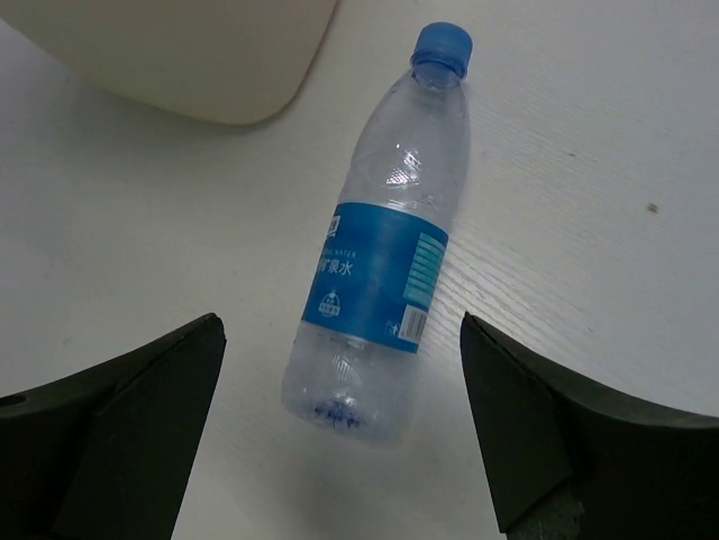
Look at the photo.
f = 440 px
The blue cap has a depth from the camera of 23.9 cm.
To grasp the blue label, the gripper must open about 5.8 cm.
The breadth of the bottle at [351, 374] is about 5.9 cm.
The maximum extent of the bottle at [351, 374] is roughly 22.5 cm.
